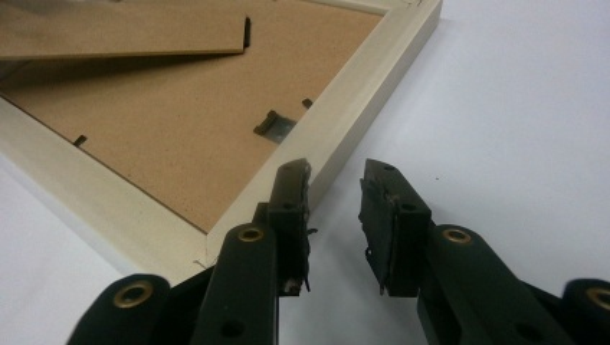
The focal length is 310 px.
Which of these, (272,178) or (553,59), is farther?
(553,59)

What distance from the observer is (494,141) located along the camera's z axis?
140 mm

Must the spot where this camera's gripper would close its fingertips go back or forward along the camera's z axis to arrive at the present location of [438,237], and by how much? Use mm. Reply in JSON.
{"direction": "back", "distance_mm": 44}

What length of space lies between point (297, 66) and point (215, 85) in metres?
0.045

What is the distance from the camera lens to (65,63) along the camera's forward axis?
0.205 metres

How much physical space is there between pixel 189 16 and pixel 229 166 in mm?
117

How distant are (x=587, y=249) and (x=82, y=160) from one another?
209mm

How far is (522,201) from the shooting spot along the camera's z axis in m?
0.123

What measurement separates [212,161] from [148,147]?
0.036m

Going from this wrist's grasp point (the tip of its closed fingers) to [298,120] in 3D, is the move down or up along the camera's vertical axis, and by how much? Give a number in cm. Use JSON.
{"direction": "up", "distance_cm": 3.0}

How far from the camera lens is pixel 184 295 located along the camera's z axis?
61 millimetres

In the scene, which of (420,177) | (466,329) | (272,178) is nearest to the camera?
(466,329)

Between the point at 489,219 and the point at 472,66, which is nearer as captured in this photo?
the point at 489,219

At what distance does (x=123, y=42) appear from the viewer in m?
0.171

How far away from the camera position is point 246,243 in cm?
6.5

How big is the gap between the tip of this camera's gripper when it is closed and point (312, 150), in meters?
0.016

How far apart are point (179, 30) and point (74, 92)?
73mm

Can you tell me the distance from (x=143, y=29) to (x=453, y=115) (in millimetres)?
177

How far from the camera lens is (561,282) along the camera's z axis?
0.105 metres

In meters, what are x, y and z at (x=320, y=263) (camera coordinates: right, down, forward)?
(0.006, 0.036, 0.121)

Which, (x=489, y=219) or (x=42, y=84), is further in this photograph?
(x=42, y=84)

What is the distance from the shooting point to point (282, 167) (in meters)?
0.091

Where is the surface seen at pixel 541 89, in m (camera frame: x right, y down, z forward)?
(0.116, -0.040, 0.152)

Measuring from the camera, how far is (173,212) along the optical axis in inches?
4.99

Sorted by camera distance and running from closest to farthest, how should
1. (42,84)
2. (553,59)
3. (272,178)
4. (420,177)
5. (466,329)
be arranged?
(466,329) → (272,178) → (420,177) → (553,59) → (42,84)

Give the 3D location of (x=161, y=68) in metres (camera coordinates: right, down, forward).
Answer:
(-0.084, -0.062, 0.184)

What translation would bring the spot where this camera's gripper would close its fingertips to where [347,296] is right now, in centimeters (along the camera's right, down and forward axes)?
(0.7, 3.9, 0.1)
